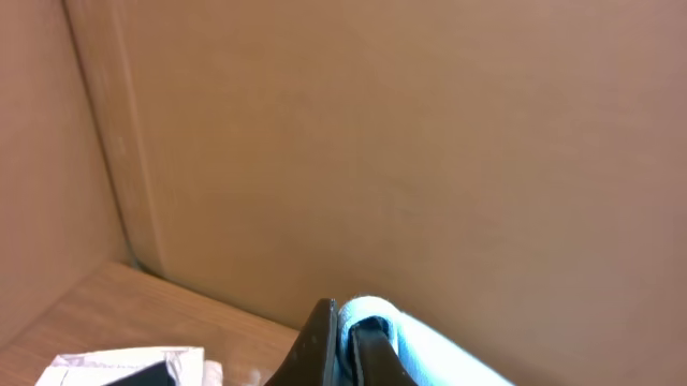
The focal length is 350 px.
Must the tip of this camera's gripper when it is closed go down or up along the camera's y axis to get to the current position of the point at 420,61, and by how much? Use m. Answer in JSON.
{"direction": "up", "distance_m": 0.171}

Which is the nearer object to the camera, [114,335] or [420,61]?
[420,61]

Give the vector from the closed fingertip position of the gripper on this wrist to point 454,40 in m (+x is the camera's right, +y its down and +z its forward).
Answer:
(0.109, -0.185, 0.246)

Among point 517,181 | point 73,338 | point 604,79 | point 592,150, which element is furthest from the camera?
point 73,338

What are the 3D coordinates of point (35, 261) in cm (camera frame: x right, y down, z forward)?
(-49.7, 10.8, 55.5)

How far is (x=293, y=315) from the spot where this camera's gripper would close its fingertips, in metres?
0.603

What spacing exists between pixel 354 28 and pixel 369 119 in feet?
0.327

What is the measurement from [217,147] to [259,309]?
13.46 inches

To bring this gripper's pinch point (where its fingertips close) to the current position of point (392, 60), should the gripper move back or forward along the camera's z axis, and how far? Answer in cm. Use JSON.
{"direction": "forward", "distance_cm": 27.3}

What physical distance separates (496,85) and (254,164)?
32.3 centimetres

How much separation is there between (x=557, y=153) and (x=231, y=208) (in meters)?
0.452

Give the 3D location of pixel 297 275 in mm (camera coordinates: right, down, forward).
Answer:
(-80, 137, 591)

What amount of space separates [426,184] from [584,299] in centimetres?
26.3

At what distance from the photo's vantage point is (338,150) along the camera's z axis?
17.50 inches

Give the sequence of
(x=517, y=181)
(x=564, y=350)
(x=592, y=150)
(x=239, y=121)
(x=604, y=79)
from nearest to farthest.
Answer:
1. (x=604, y=79)
2. (x=592, y=150)
3. (x=517, y=181)
4. (x=239, y=121)
5. (x=564, y=350)

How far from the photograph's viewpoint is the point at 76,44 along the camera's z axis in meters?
0.478

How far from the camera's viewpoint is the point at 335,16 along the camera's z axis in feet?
1.192

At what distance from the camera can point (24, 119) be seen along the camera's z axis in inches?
18.48

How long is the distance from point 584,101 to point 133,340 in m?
0.747

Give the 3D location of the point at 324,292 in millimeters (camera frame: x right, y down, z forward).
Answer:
(-34, 167, 594)

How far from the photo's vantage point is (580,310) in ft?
1.528

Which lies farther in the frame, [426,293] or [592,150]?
[426,293]

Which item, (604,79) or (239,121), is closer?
(604,79)

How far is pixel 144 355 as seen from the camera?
1.795 ft

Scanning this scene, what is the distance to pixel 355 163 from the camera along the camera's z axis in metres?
0.446

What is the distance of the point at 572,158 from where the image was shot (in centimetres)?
36.6

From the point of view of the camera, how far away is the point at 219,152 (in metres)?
0.503
